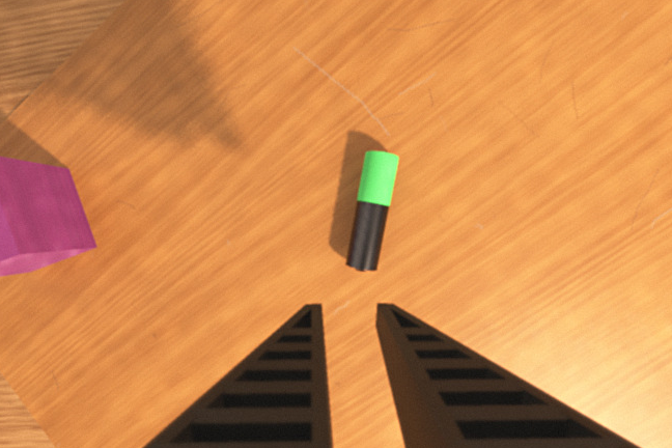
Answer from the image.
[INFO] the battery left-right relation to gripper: right
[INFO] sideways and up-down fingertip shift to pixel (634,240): right: 126 millimetres and up: 1 millimetre
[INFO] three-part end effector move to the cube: left: 130 millimetres, up: 12 millimetres and forward: 58 millimetres
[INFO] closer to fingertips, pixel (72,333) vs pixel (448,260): pixel (448,260)
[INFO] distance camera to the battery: 151 millimetres
